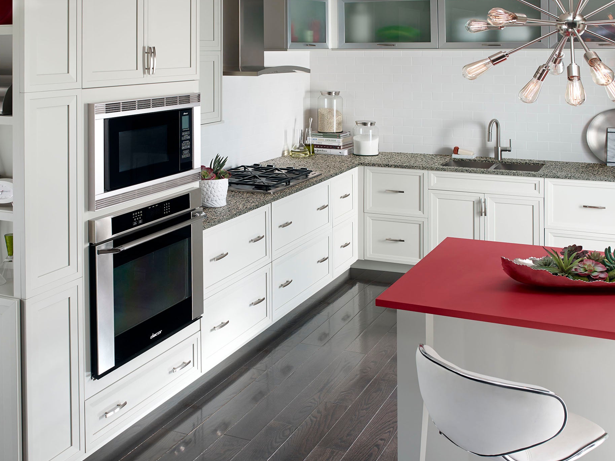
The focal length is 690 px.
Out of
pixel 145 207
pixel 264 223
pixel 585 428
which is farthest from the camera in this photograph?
pixel 264 223

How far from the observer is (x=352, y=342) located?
4366mm

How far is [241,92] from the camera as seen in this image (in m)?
5.01

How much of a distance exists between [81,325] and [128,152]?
728 mm

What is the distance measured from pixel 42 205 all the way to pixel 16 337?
1.59ft

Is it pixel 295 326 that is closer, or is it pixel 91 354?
pixel 91 354

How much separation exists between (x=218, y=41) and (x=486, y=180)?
7.46 feet

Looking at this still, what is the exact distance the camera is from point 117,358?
9.50ft

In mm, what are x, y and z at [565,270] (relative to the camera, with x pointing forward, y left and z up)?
(2563, -947, -147)

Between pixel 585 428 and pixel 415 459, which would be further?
pixel 415 459

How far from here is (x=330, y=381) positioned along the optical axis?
3818mm

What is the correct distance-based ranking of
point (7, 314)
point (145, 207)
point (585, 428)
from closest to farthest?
point (585, 428) → point (7, 314) → point (145, 207)

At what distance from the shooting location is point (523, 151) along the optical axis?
5565mm

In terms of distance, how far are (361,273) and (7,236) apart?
12.0 feet

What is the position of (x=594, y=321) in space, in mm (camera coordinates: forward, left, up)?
(2238, -919, -291)

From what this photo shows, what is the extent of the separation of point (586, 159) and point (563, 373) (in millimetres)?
3325

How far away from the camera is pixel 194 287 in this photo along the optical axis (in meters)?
3.39

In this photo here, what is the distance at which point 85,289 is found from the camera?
2.72 meters

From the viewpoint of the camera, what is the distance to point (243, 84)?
5.01m

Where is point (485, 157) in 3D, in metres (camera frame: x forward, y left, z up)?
(5.64, -1.44, 0.60)

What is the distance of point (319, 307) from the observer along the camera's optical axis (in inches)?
197

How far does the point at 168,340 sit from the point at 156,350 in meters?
0.10

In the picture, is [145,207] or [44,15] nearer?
[44,15]
